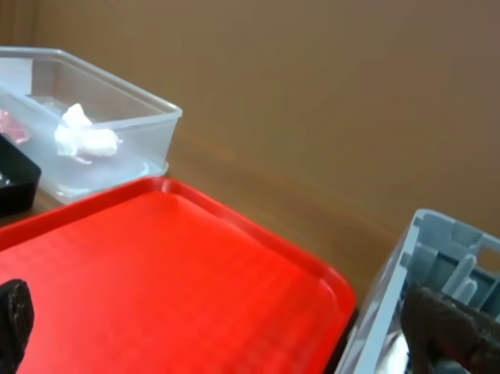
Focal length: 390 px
| the shiny red tray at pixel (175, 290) horizontal side vs hand | left |
| fingers to the shiny red tray forward along the approach axis | 212 mm |
